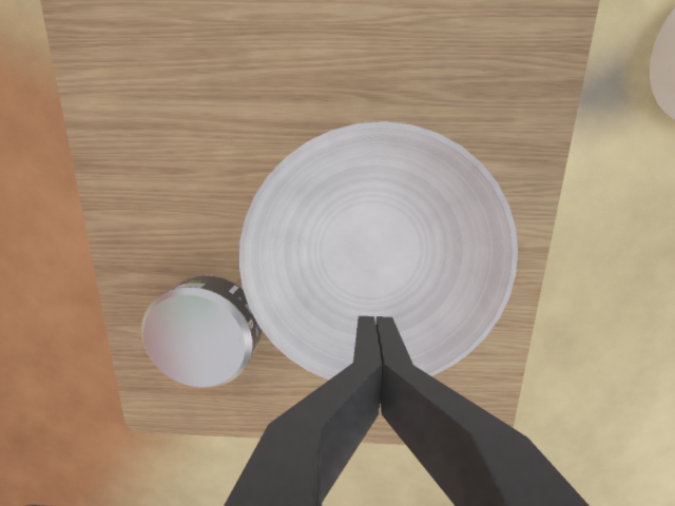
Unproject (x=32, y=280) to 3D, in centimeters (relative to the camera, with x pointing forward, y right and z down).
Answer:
(25.6, -26.0, 2.4)

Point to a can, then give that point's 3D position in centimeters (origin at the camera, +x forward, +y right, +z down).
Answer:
[200,331], at (22.2, -10.1, 5.8)

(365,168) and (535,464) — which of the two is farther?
(365,168)

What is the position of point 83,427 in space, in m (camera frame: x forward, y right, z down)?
(0.295, -0.248, 0.171)

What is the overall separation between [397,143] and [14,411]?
428 millimetres

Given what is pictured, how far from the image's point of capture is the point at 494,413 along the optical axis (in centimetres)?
27.2

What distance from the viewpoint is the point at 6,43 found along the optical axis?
0.690 ft

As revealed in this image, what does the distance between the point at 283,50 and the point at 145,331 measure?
0.224 meters

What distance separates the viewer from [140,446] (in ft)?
0.979

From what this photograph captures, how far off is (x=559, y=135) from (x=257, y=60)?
216mm

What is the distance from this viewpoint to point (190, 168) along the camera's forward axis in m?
0.227

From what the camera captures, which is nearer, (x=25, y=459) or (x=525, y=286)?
(x=525, y=286)

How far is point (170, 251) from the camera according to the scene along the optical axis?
9.62 inches

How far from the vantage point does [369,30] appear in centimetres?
19.9

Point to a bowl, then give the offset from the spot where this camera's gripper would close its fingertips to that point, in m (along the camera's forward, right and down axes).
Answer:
(378,247), offset (0.121, 0.018, -0.036)

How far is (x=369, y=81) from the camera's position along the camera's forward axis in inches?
8.16

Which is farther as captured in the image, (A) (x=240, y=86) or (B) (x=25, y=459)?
(B) (x=25, y=459)

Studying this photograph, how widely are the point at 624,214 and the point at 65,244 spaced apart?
0.437 meters

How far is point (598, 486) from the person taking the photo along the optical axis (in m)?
0.290
